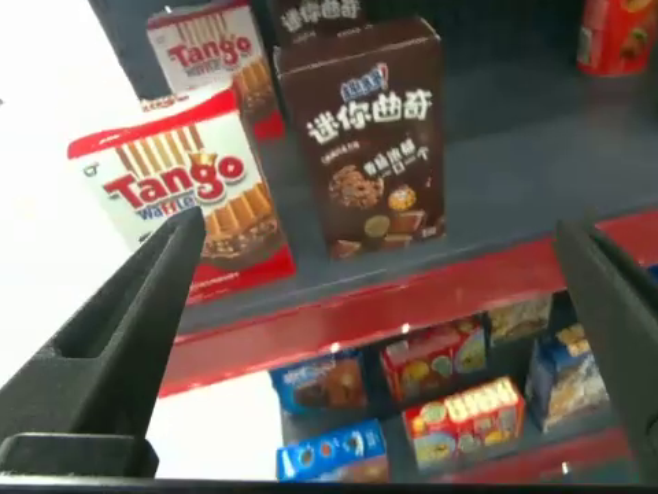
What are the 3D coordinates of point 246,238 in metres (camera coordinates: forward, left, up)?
(0.300, 0.055, 0.006)

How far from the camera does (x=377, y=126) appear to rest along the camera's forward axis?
0.26 metres

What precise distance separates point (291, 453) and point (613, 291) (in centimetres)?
54.7

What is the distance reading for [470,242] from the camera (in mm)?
328

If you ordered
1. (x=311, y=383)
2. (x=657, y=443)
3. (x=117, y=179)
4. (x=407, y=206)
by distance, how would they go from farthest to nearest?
(x=311, y=383) > (x=407, y=206) > (x=117, y=179) > (x=657, y=443)

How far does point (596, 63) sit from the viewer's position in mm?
464

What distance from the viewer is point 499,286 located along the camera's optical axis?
1.059 ft

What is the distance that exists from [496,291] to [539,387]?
33.4 centimetres

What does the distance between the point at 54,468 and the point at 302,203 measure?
13.53 inches

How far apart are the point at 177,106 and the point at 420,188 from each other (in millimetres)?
157

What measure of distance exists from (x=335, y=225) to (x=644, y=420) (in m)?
0.24

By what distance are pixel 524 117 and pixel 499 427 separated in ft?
1.31

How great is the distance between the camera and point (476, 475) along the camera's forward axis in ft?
1.94

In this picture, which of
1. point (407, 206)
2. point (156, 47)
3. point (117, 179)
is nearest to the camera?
point (117, 179)

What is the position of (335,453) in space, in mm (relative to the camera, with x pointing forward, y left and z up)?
(558, -9, -261)

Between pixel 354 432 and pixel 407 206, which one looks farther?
pixel 354 432

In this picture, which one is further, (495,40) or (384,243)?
(495,40)

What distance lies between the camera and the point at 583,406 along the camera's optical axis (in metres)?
0.59

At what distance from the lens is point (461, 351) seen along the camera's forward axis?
2.139ft

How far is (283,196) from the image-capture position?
1.350ft

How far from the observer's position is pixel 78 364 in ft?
0.25

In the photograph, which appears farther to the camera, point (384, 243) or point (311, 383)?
point (311, 383)

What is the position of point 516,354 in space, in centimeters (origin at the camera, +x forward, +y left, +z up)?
(69.5, -29.8, -17.1)
